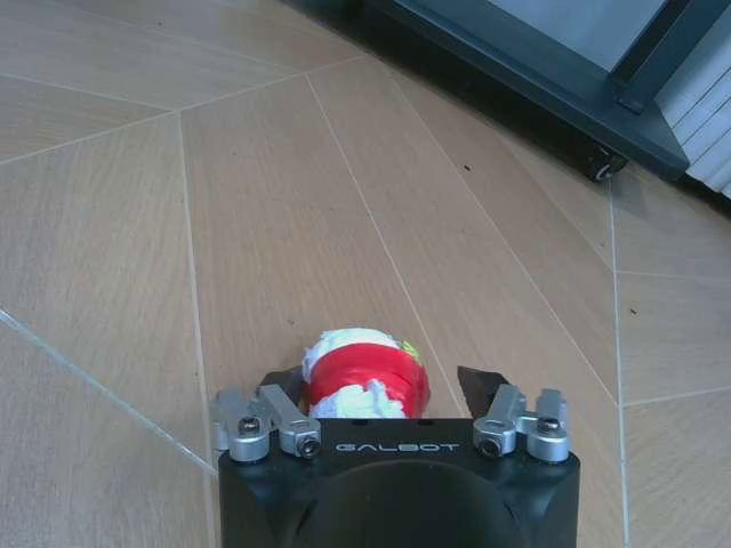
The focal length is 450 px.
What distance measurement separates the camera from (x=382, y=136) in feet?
1.54

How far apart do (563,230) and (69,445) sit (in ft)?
1.58

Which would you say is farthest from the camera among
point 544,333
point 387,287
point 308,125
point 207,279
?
point 308,125

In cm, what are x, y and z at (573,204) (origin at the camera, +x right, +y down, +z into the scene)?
(26.8, -9.1, 55.7)

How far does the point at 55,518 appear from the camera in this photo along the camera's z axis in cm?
15.5

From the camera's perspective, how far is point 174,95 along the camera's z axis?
368 millimetres

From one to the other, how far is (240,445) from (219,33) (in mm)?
499

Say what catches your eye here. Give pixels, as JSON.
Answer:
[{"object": "red-and-white packet", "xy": [362, 381]}]

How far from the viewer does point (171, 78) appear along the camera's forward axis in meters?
0.39

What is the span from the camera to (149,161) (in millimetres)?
300

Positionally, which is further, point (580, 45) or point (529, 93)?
point (580, 45)

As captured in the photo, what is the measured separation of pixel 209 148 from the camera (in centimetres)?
33.6

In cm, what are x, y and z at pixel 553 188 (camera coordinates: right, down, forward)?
(24.6, -11.3, 56.7)

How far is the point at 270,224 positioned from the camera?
305mm

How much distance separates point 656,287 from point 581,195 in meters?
0.16

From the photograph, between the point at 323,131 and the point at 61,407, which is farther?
the point at 323,131

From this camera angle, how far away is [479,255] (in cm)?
38.6

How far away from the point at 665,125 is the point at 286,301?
724 millimetres
